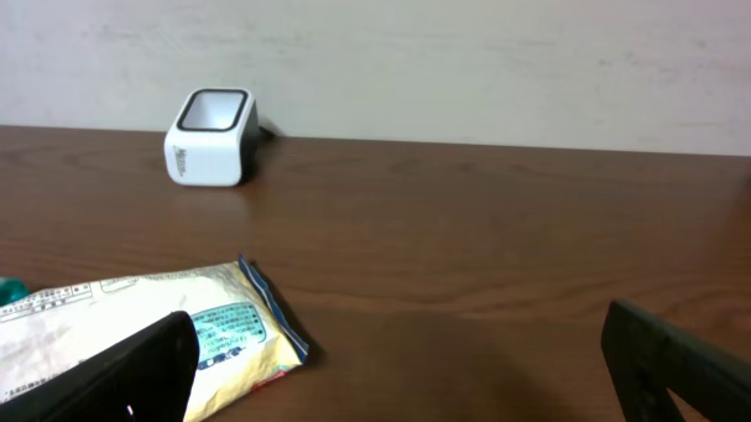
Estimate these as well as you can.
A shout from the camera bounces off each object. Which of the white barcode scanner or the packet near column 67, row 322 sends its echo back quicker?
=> the packet
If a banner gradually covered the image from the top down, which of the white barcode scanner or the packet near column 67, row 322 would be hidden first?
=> the white barcode scanner
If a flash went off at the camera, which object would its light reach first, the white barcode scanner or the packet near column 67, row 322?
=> the packet
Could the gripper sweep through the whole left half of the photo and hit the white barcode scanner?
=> yes
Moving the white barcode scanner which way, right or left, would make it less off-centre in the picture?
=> right
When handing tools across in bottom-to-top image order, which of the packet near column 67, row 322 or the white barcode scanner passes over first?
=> the packet
